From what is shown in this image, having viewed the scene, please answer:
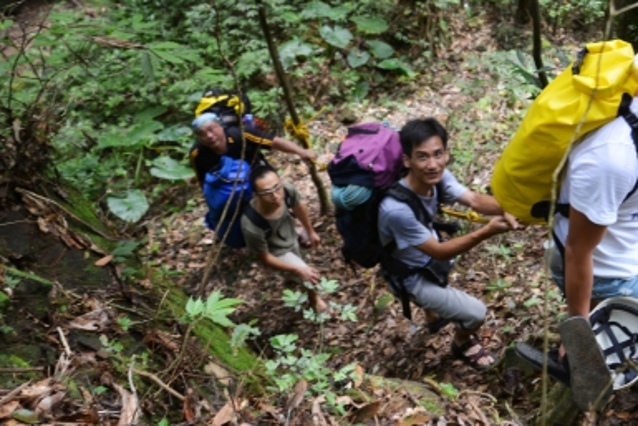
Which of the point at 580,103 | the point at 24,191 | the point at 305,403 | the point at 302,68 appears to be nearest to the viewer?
the point at 580,103

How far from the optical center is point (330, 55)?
814 centimetres

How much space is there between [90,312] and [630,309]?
9.07 ft

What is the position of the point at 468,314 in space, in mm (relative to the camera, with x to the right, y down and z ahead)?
(921, 616, 4303)

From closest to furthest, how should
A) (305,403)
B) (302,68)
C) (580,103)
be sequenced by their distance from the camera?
(580,103) < (305,403) < (302,68)

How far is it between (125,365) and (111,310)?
0.65m

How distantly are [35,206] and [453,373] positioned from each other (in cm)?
299

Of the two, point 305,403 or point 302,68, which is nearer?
point 305,403

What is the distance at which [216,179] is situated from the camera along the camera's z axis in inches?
208

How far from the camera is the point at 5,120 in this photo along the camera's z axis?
5.23m

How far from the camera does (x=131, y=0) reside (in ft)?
30.9

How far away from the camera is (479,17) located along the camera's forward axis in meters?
8.35

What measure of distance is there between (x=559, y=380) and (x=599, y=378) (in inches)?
17.7

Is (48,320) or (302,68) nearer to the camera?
(48,320)

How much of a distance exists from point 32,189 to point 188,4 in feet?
14.1

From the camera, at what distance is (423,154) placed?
397cm

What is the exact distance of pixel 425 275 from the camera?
14.0 feet

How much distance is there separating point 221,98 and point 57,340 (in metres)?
2.18

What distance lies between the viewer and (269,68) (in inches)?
313

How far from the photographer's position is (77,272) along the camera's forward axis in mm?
4667

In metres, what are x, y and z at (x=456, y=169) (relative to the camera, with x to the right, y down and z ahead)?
(1.23, -0.38, 6.16)

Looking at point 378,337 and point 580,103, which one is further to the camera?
point 378,337

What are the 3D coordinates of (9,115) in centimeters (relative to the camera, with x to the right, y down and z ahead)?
(-200, -67, 499)
